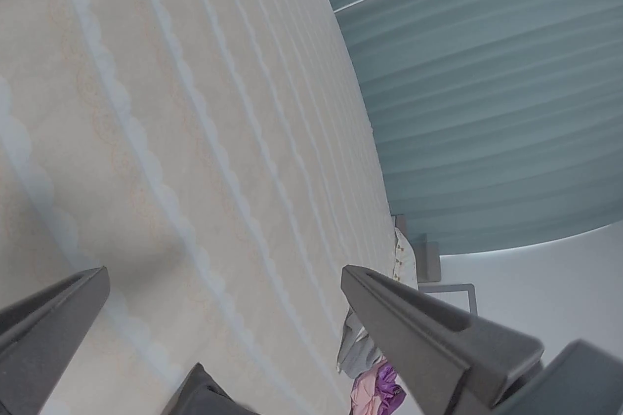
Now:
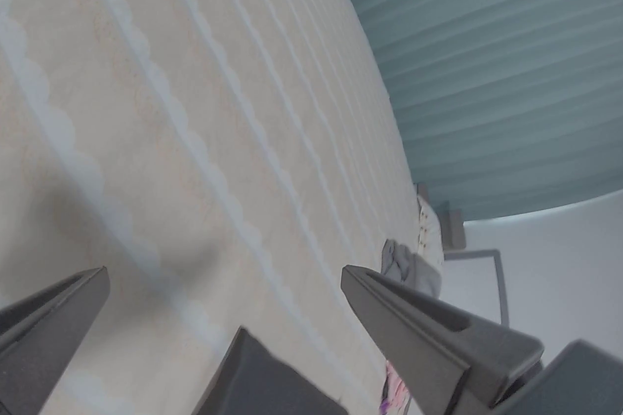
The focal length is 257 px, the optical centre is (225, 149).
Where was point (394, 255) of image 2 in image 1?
hidden
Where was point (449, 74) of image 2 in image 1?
[434, 111]
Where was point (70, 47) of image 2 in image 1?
[52, 104]
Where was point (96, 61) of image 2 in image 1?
[76, 118]
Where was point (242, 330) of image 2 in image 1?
[198, 366]
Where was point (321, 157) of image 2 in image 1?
[295, 201]
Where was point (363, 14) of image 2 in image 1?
[353, 47]
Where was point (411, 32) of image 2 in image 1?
[399, 68]
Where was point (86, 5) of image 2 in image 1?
[70, 59]
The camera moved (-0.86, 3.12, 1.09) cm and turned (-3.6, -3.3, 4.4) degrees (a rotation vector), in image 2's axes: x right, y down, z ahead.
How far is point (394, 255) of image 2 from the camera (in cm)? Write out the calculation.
In image 1: hidden, so can't triangulate
Depth by eye ≈ 49.1 cm
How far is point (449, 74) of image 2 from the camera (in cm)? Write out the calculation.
In image 1: (434, 111)
Lens distortion: too large to triangulate
Depth by eye ≈ 103.0 cm
